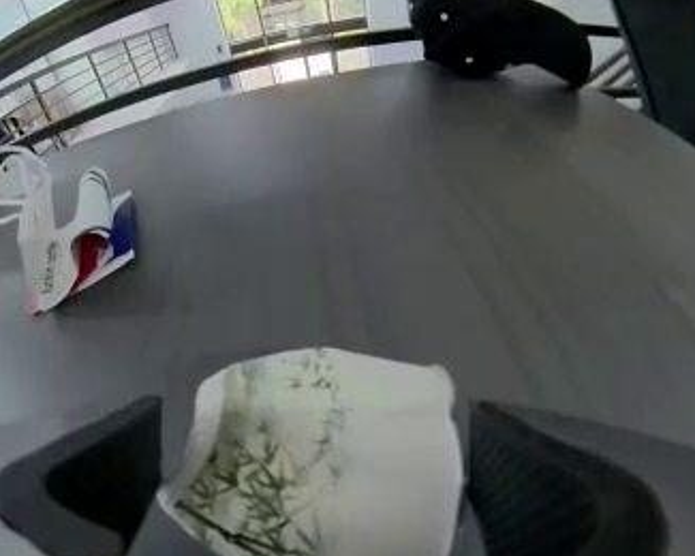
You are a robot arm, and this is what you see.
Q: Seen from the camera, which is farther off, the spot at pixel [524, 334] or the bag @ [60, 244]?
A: the bag @ [60, 244]
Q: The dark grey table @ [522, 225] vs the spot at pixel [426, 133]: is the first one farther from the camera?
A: no
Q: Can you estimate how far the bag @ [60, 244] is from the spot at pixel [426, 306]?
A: 25.1 centimetres
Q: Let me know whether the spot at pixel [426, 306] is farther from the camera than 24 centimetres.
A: no
